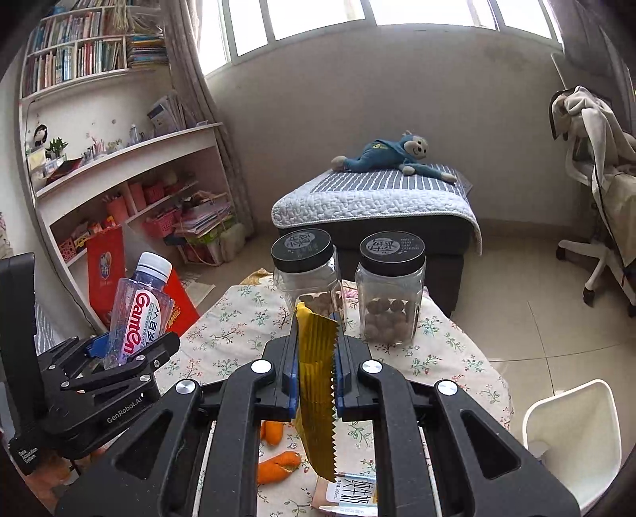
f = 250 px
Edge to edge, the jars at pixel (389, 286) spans 94 mm.
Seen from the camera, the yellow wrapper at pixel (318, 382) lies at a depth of 85 mm.
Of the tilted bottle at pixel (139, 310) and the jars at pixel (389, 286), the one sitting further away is the jars.
